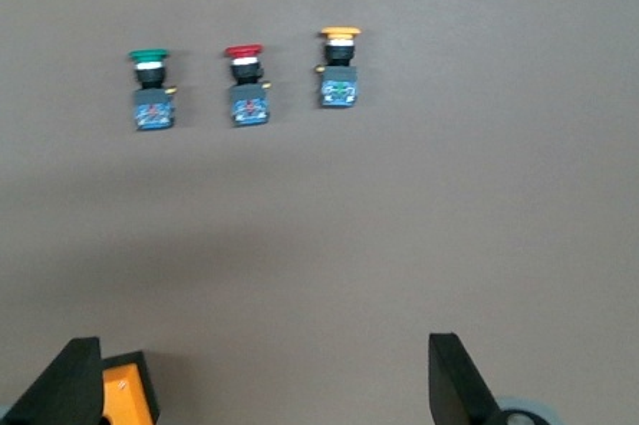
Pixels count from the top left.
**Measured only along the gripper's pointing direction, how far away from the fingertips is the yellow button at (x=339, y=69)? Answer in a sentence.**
I'd say 394 mm.

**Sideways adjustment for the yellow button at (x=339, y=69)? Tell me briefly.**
About 51 mm to the right.

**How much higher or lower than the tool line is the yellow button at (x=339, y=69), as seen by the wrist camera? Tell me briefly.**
A correction of 87 mm up.

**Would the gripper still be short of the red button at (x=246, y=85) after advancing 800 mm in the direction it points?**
No

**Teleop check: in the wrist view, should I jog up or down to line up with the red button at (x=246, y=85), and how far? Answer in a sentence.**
That's 71 mm up, gripper frame.

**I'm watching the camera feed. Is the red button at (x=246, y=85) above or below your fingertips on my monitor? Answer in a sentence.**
In the photo, the red button at (x=246, y=85) is above the fingertips.

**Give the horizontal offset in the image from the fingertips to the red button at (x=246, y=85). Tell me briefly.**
40 mm to the left, approximately.

